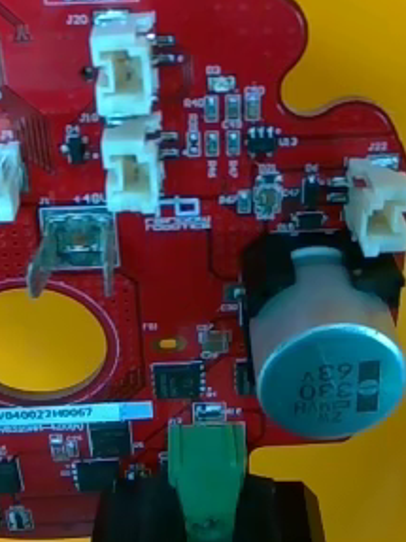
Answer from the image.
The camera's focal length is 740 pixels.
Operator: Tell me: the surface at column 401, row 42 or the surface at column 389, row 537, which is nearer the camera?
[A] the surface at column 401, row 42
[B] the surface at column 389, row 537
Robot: [A]
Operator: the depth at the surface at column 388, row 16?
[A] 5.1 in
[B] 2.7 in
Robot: [A]
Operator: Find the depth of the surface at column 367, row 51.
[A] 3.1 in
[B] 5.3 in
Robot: [B]
